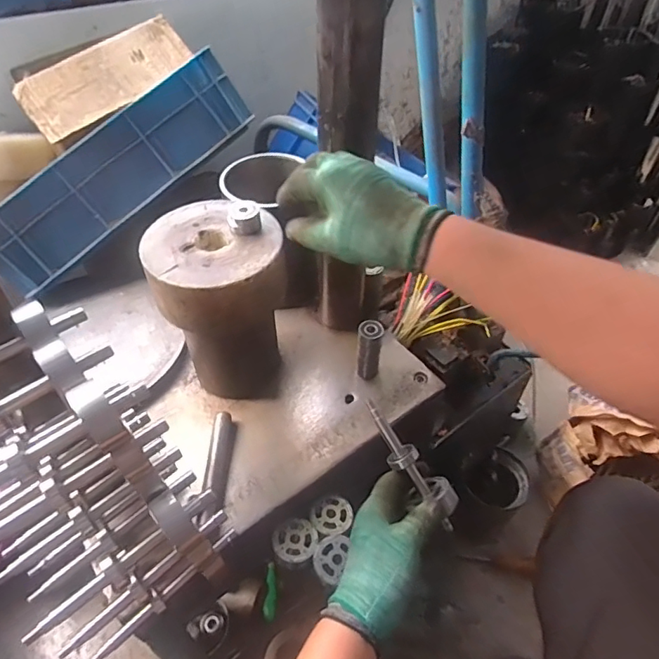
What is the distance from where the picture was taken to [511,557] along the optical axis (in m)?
0.955

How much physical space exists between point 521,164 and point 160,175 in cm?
118.3

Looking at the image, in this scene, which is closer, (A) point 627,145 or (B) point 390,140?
(B) point 390,140

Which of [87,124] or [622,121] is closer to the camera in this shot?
[87,124]

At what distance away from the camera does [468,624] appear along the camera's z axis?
88.2 cm

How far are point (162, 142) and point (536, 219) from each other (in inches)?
47.62

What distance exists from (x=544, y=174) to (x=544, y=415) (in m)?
0.796

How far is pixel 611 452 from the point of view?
954 mm

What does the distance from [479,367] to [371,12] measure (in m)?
0.548

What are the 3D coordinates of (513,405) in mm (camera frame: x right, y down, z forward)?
(390, 160, 1068)

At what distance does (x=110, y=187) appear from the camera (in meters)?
0.726

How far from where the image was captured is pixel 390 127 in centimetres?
127.1

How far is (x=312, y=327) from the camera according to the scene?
0.742m

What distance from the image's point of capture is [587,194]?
1.448 meters

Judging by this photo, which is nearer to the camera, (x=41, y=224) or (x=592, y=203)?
(x=41, y=224)

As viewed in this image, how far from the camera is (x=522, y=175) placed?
61.35 inches

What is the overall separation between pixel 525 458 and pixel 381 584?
2.711 feet

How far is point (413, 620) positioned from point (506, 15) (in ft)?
5.410

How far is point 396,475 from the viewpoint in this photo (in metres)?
0.513

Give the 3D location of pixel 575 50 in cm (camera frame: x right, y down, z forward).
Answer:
(66.8, -75.7, 137.6)

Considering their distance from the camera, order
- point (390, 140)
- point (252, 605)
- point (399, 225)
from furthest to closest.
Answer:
point (390, 140) → point (252, 605) → point (399, 225)

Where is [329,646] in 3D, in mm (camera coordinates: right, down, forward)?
(0, 252, 402)

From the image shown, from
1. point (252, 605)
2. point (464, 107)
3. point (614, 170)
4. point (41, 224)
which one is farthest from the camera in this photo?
point (614, 170)
